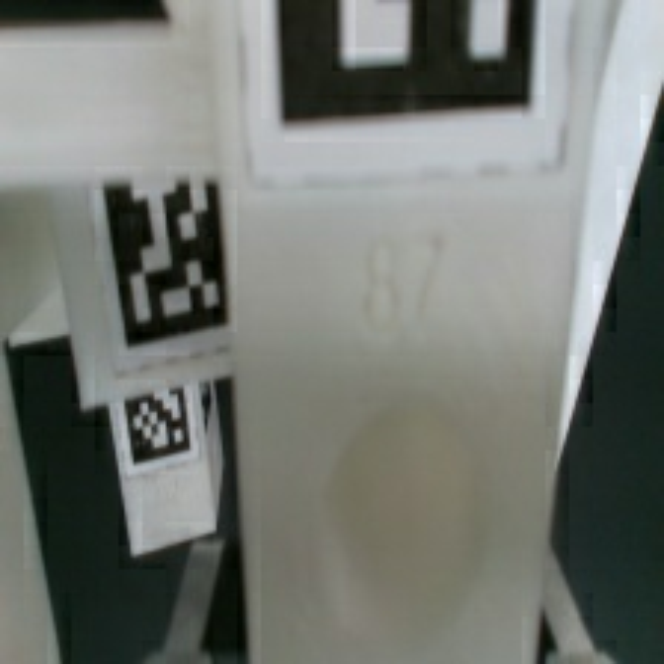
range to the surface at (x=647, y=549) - 22.6 centimetres
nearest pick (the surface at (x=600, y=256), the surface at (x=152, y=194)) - The surface at (x=152, y=194)
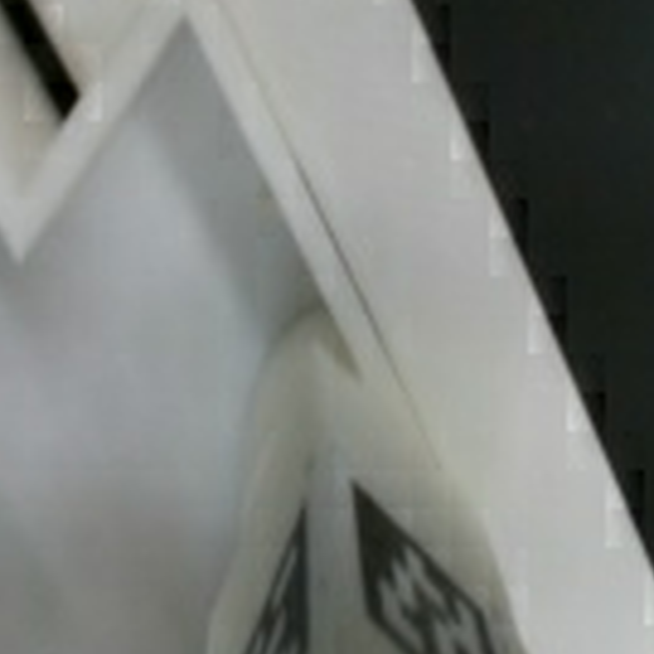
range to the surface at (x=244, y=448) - 14.1 centimetres
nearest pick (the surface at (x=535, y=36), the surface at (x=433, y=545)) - The surface at (x=433, y=545)
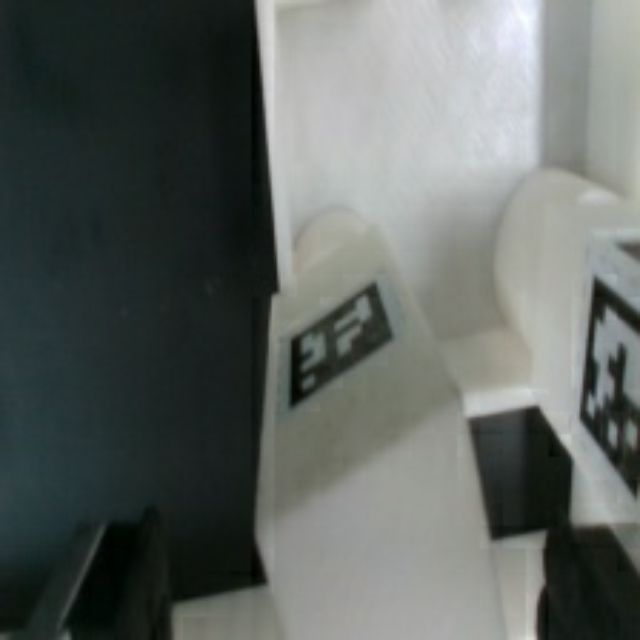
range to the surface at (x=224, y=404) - 15.4 centimetres
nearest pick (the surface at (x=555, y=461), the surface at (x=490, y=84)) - The surface at (x=490, y=84)
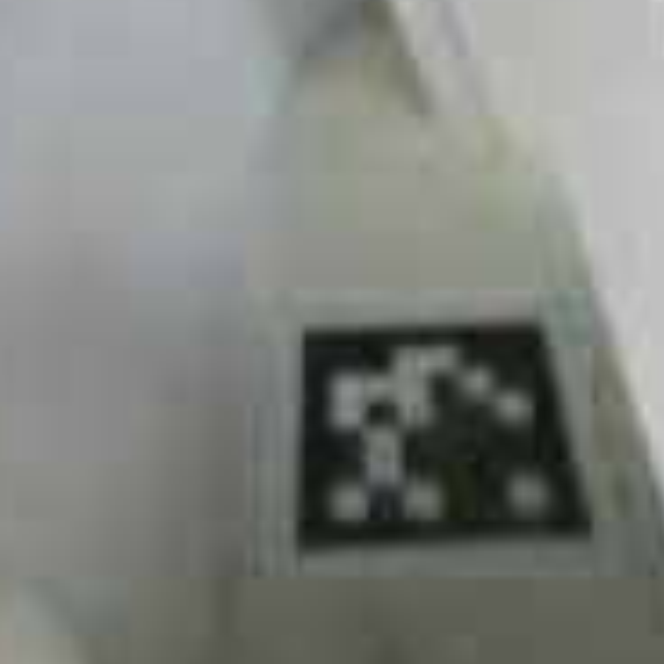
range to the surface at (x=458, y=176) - 11.0 centimetres
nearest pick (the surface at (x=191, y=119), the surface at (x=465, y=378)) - The surface at (x=465, y=378)
